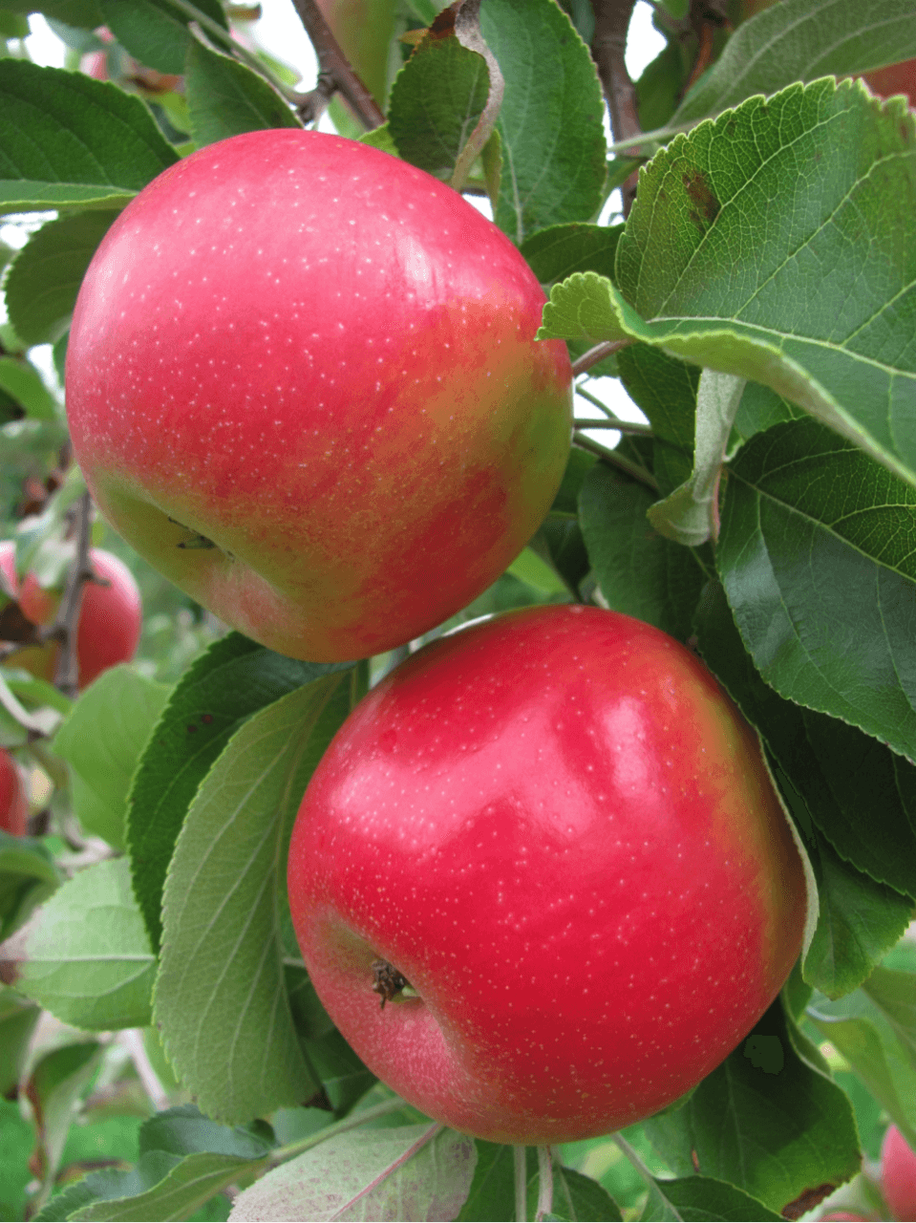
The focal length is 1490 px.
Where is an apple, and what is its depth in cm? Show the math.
Position in the image: (315, 393)
Edge pixels: (173, 169), (455, 610)
Apparent size = sqrt((455 - 173)**2 + (610 - 169)**2) = 523 px
Actual size ~ 7.8 cm
Distance = focal length * actual size / apparent size = 1490 * 7.8 / 523 = 22.2 cm
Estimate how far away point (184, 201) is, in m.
0.23
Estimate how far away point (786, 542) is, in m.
0.24
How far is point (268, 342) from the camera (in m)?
0.21
